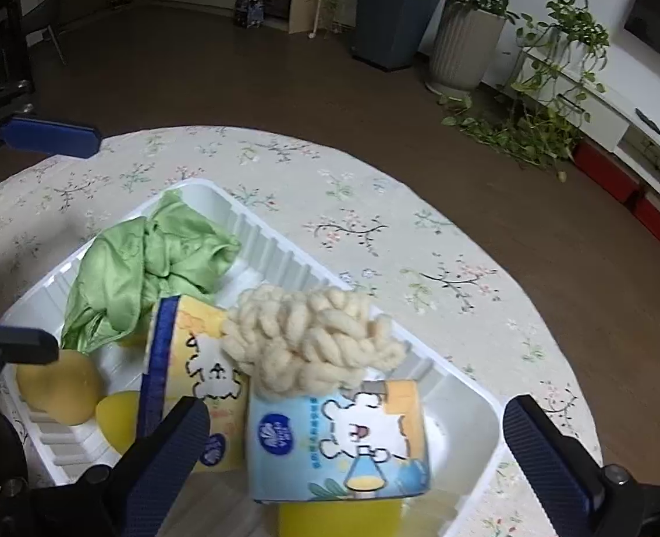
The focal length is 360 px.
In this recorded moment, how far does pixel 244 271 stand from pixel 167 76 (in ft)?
5.710

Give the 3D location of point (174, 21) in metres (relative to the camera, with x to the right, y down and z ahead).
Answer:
(-1.278, -2.003, 2.163)

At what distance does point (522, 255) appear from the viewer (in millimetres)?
939

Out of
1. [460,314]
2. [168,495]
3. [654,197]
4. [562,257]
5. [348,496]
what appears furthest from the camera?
[654,197]

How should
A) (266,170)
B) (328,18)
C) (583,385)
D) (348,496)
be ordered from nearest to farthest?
(348,496) → (266,170) → (583,385) → (328,18)

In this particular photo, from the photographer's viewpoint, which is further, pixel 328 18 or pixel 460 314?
pixel 328 18

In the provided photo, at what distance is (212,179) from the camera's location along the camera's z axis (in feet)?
0.965

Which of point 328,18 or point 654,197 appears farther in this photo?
point 328,18

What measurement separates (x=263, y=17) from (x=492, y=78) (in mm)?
1570

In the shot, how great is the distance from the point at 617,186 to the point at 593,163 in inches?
6.17

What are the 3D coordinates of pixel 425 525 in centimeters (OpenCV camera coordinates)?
(4.5, 12.4, 13.6)

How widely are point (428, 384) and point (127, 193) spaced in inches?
11.11

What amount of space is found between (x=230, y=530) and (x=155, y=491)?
0.358ft

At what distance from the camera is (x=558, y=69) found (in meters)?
1.028

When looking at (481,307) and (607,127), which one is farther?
(607,127)

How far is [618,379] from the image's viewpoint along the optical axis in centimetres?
71.1

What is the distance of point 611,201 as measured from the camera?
1.232 metres

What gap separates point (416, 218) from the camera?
28.8 centimetres

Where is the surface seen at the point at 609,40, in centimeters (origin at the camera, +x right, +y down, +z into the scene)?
(120.0, -106.5, 96.8)

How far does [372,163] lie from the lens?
43.70 inches

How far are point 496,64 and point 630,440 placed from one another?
64.64 inches

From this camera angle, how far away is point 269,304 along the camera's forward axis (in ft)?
0.464

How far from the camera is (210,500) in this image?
0.149m
